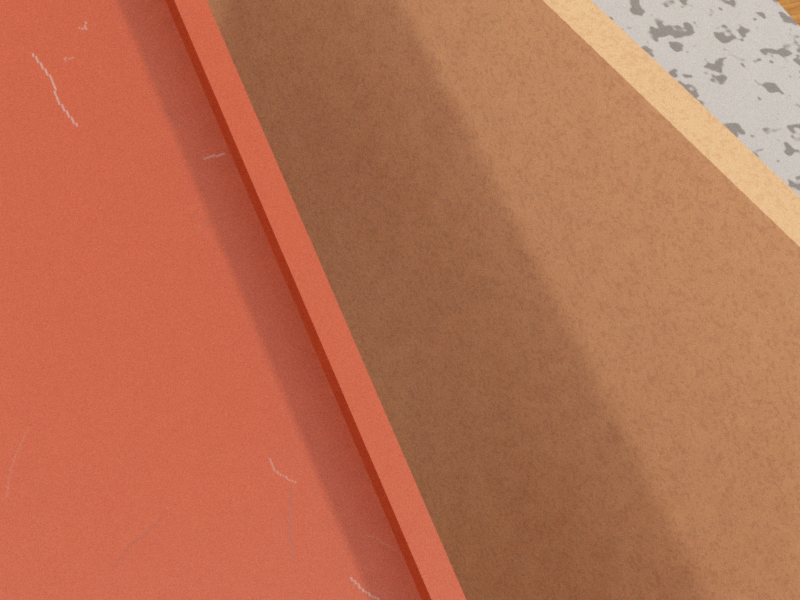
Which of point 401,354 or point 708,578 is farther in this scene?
point 401,354

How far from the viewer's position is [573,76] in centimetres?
21.8

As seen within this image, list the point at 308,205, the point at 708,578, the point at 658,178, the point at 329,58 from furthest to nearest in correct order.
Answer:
1. the point at 308,205
2. the point at 329,58
3. the point at 708,578
4. the point at 658,178

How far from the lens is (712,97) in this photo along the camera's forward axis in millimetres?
559

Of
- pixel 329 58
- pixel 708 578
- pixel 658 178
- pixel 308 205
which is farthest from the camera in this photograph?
pixel 308 205

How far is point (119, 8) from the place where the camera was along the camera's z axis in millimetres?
195

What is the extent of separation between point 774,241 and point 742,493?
0.04 meters

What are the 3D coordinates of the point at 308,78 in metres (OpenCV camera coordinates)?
(-0.015, -0.037, 0.272)

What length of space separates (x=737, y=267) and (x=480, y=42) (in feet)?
0.17

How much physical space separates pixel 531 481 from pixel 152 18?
10.6cm

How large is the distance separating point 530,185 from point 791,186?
324 mm

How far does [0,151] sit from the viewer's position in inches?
7.46

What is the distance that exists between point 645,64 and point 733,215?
0.02m

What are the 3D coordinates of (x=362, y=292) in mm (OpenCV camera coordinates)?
(-7, -1, 284)

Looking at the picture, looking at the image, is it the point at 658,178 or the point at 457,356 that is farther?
the point at 457,356

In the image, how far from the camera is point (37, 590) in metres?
0.18

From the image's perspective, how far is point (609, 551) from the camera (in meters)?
0.25

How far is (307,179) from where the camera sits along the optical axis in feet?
0.93

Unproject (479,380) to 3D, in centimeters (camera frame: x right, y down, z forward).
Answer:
(1.3, 1.3, 26.4)

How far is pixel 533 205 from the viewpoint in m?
0.23

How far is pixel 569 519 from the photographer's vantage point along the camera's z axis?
0.846 ft

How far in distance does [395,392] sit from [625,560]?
0.187ft
